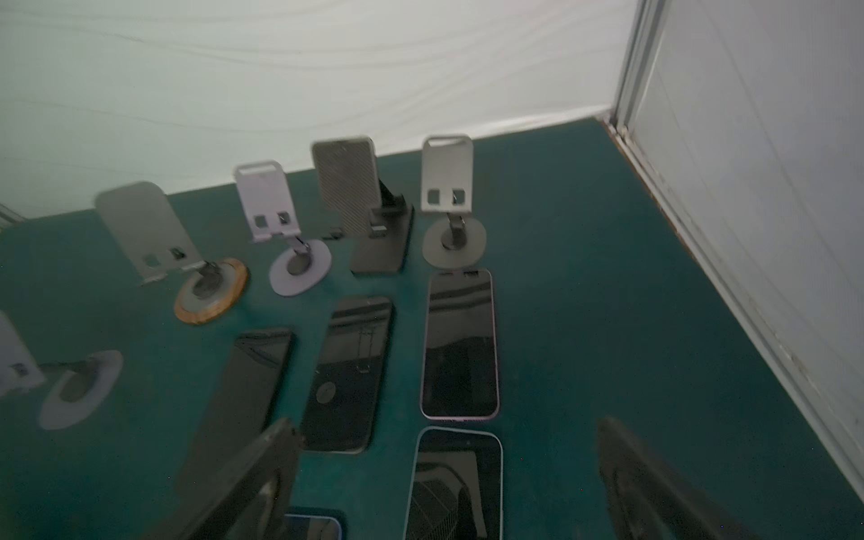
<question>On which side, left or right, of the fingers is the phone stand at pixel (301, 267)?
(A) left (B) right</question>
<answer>(A) left</answer>
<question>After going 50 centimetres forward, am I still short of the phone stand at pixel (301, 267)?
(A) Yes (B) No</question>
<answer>(B) No</answer>
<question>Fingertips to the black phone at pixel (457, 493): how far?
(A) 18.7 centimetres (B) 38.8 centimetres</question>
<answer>(A) 18.7 centimetres</answer>
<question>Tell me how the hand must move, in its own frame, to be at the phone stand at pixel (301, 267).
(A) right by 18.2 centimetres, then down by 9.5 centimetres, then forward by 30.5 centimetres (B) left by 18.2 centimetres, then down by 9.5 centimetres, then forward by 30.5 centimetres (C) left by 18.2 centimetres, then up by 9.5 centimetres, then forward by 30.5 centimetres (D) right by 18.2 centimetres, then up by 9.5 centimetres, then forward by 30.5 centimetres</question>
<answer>(B) left by 18.2 centimetres, then down by 9.5 centimetres, then forward by 30.5 centimetres</answer>
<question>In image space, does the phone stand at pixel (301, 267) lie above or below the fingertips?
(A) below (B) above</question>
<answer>(B) above</answer>
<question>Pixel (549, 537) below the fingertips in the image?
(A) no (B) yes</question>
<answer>(B) yes</answer>
